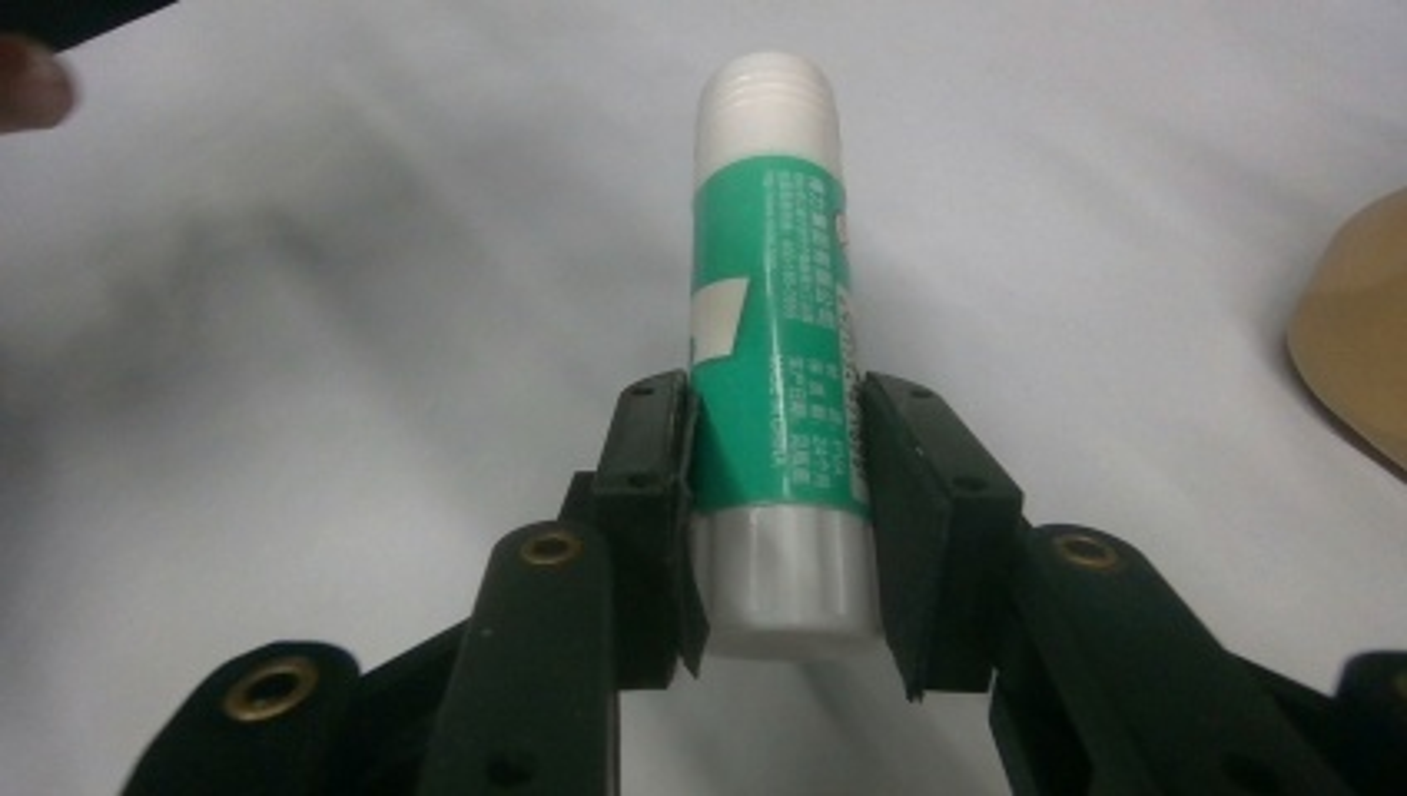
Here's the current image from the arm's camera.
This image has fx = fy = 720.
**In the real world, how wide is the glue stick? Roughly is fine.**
2 centimetres

